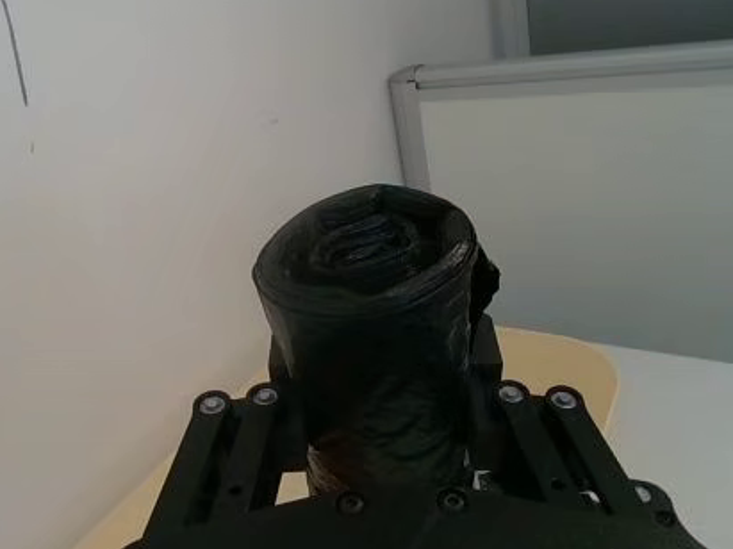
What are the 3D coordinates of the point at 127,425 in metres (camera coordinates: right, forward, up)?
(-0.176, 0.515, -0.111)

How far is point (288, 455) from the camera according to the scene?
0.15 m

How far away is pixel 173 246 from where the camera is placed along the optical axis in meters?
0.53

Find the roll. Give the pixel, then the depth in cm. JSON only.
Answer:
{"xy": [368, 316], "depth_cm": 13.8}

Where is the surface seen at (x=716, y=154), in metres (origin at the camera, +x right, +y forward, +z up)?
(0.320, 0.644, 0.110)

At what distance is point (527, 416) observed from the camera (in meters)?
0.15

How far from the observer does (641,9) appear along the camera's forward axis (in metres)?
0.85

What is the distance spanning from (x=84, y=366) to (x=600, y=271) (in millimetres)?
518

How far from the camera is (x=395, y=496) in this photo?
0.11 metres

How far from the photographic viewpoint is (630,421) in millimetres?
592

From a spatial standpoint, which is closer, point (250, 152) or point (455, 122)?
point (250, 152)

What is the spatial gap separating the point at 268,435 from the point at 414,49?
0.73 metres

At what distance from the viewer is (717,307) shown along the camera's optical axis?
704 millimetres

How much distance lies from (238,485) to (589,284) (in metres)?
0.68

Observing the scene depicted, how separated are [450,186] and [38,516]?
1.702ft

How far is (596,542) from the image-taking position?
0.331 feet

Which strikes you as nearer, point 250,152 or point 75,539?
point 75,539

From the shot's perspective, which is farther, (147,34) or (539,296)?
(539,296)
